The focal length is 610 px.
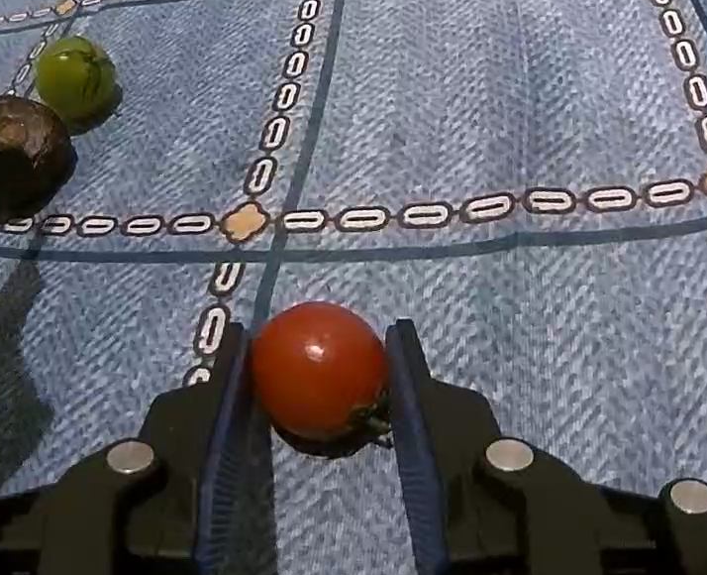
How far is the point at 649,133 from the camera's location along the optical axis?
0.147 metres

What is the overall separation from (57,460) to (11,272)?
65mm

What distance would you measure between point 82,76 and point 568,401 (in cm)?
17.4

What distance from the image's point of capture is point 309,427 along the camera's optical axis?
0.379 ft

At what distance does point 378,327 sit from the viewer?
0.451 ft

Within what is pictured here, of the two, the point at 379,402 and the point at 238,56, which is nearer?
the point at 379,402

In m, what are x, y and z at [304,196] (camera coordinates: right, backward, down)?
(-0.013, -0.161, -0.024)

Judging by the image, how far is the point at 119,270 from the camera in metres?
0.158

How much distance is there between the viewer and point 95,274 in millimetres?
159

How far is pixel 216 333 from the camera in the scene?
143mm

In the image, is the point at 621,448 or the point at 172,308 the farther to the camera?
the point at 172,308

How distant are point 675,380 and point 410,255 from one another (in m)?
0.068

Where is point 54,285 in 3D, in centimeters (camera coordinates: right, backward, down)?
(-8.4, -15.9, 0.2)

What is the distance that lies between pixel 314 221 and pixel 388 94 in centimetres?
4.9

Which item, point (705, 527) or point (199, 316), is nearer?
point (705, 527)

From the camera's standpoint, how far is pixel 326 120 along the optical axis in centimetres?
17.5

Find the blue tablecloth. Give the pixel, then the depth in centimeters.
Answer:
[524, 87], 16.4 centimeters

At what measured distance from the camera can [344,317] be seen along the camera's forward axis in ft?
0.385
